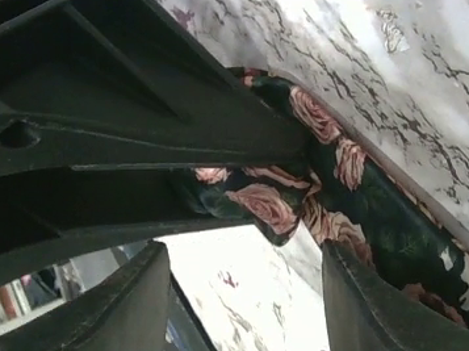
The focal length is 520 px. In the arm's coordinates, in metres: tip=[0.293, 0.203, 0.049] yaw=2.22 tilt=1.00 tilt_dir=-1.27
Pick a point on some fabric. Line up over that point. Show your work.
Fabric: at (348, 203)
Spot straight below the gripper: (302, 224)
Gap right in the picture ≈ 0.011 m
Gap up in the picture ≈ 0.011 m
Picture right, in the arm's axes = (cos(yaw), sin(yaw)) = (cos(2.22), sin(2.22)) = (-0.605, 0.797)
Picture up, in the arm's axes = (-sin(yaw), cos(yaw)) = (-0.797, -0.605)
Move = gap right × picture right + gap up × picture up = 0.011 × (-0.605, 0.797) + 0.011 × (-0.797, -0.605) = (-0.015, 0.002) m
New position = tip + move = (0.293, 0.203) + (-0.015, 0.002) = (0.278, 0.205) m
Length of the move = √((-0.015)² + 0.002²) = 0.015 m
Lined up before the move (within 0.02 m)? 0.015 < 0.02, so yes
